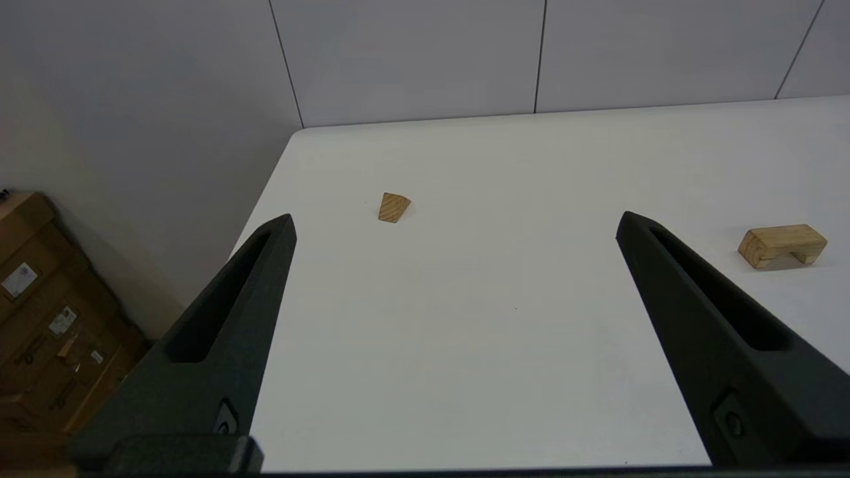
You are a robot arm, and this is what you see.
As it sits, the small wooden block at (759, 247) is 3.5 cm tall.
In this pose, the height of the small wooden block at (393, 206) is 2.0 cm.
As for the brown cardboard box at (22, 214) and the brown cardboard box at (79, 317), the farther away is the brown cardboard box at (79, 317).
